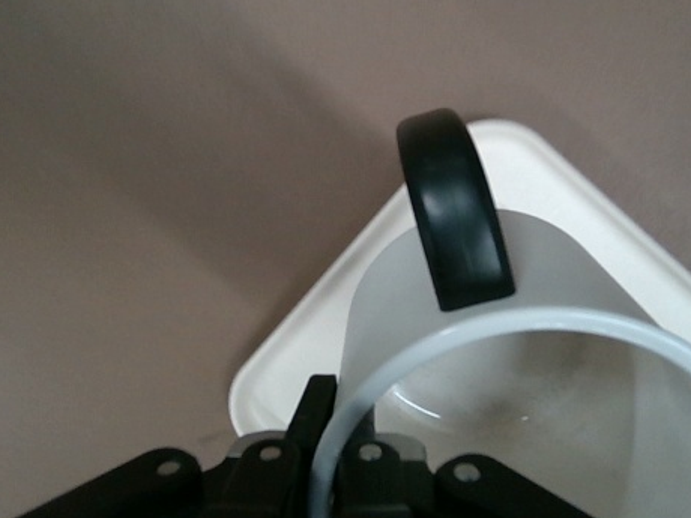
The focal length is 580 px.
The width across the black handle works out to 15 mm.
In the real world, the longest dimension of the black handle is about 41 mm.
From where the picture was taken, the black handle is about 112 mm away.
